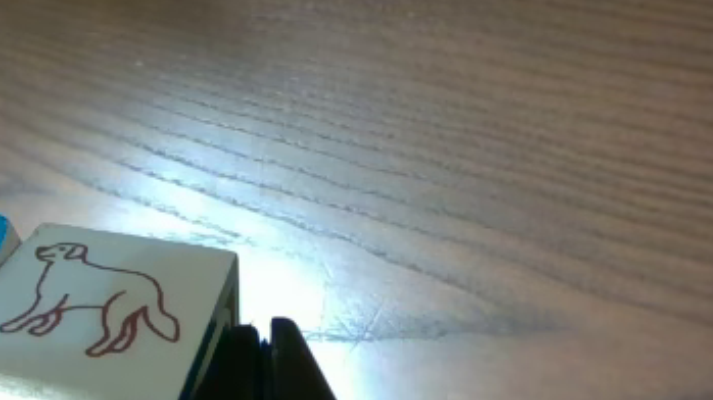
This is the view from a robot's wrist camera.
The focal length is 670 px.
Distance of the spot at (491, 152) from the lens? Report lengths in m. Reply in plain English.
The depth at the spot at (491, 152) is 0.229 meters.
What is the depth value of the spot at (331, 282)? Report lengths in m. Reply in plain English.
The photo places the spot at (331, 282) at a depth of 0.245 meters.
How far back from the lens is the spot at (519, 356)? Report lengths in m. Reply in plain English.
The photo places the spot at (519, 356) at a depth of 0.249 meters.
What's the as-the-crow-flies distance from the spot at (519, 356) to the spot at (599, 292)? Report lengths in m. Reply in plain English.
The vector from the spot at (519, 356) to the spot at (599, 292) has a length of 0.035 meters.
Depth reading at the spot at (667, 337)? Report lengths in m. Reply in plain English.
The spot at (667, 337) sits 0.244 meters from the camera.
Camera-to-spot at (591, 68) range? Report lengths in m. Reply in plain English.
The depth of the spot at (591, 68) is 0.220 meters.
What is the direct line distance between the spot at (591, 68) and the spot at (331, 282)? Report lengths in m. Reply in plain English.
The estimated distance from the spot at (331, 282) to the spot at (591, 68) is 0.112 meters.
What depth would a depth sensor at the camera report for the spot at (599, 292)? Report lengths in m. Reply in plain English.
The camera is separated from the spot at (599, 292) by 0.241 meters.
